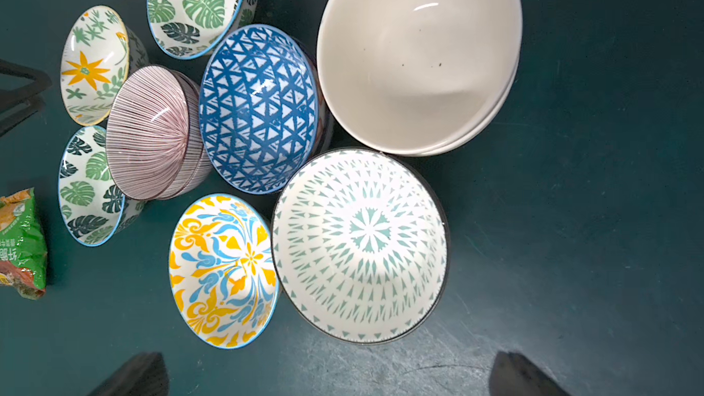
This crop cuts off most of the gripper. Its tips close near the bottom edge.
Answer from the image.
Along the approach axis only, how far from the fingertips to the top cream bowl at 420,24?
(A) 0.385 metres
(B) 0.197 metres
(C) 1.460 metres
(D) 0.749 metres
(B)
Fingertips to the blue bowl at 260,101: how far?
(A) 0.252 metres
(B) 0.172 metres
(A)
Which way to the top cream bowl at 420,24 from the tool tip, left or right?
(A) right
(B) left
(A)
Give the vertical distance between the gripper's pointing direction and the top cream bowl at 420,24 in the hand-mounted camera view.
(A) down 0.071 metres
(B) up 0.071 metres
(B)
